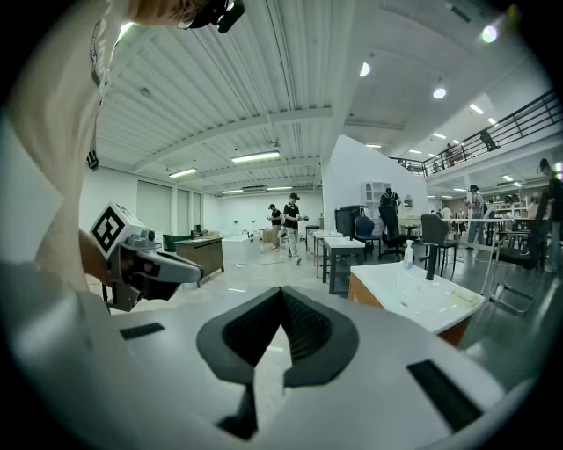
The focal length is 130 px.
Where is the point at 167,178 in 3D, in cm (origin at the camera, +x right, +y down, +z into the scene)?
(-425.5, -163.9, 396.0)

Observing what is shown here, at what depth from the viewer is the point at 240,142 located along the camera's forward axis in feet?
8.685

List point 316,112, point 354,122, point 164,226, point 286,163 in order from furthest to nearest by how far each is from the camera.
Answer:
point 354,122 → point 164,226 → point 286,163 → point 316,112

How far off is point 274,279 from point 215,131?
300.7cm

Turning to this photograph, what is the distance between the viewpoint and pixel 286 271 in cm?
275.7

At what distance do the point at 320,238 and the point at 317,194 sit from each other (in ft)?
9.375

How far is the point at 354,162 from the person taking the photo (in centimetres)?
358.9

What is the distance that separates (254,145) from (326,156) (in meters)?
1.778

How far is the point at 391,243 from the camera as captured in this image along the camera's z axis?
197.7 centimetres

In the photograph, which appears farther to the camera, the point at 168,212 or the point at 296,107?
the point at 168,212

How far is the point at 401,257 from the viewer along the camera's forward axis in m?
1.939

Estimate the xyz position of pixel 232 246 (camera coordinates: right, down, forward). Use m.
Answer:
(-1.259, 0.628, 3.318)

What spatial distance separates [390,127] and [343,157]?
4698 mm

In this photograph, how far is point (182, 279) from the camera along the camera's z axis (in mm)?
166

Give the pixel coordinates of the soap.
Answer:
(464, 297)

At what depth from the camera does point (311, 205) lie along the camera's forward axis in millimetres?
4755

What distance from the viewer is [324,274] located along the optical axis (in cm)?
208.0

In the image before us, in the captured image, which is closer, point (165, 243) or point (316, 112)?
point (316, 112)
